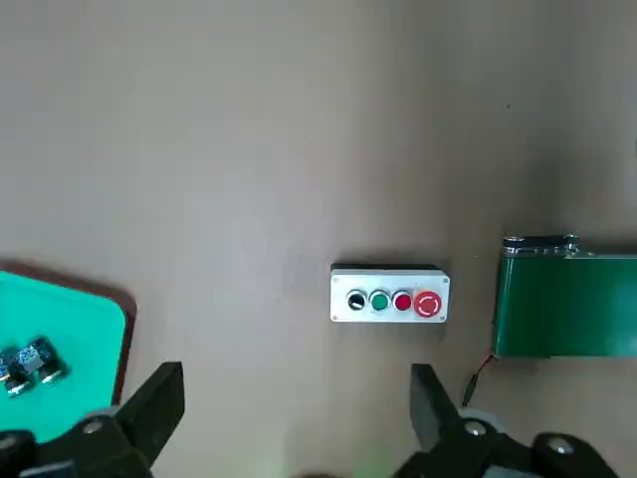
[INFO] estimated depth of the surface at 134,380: 66.3 centimetres
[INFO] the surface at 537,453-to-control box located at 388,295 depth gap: 46.2 centimetres
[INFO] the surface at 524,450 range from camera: 9.6 centimetres
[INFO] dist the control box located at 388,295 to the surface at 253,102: 34.5 centimetres
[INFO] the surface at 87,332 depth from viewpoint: 63.5 centimetres
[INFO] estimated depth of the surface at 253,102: 56.9 centimetres
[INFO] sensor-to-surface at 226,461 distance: 69.2 centimetres
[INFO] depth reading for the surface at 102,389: 65.4 centimetres
